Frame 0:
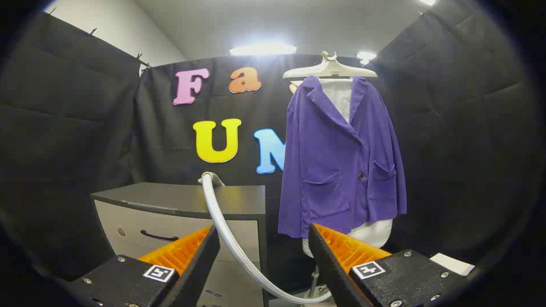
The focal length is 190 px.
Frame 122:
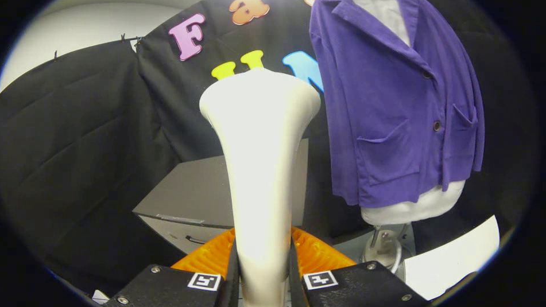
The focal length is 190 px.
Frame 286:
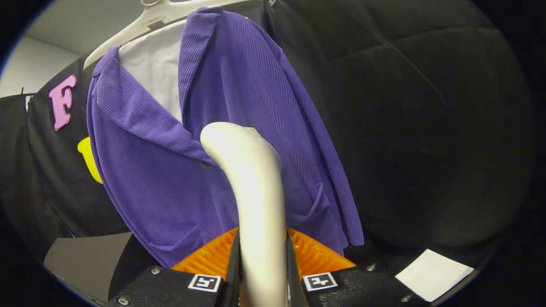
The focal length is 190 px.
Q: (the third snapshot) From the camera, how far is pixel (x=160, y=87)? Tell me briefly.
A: Approximately 22.3 cm.
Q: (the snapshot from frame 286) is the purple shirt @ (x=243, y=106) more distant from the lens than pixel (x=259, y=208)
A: Yes
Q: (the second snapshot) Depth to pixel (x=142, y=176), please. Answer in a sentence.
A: The camera is 91.9 cm from pixel (x=142, y=176).
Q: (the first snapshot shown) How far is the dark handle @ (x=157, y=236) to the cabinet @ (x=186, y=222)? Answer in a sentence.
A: That's roughly 11.2 cm.
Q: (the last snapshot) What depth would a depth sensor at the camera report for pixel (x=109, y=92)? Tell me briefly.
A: Close to 18.1 cm.
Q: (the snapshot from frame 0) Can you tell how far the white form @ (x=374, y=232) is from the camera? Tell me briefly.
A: Somewhere near 51.0 cm.
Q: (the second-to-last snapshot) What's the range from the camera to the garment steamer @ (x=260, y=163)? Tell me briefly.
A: About 11.2 cm.
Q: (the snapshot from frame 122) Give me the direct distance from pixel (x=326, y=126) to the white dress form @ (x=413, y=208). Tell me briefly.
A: About 62.8 cm.
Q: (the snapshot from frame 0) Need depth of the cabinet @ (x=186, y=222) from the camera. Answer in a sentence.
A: The cabinet @ (x=186, y=222) sits about 35.9 cm away.
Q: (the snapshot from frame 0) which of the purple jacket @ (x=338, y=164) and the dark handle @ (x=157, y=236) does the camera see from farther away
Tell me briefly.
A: The purple jacket.
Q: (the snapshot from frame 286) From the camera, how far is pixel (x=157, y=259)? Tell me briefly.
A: Looks like 24.4 cm.
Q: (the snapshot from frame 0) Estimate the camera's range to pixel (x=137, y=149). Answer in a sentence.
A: It's roughly 100.6 cm from the lens.
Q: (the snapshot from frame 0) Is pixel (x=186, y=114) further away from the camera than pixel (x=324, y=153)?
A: Yes
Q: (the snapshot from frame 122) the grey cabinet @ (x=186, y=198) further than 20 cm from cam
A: Yes
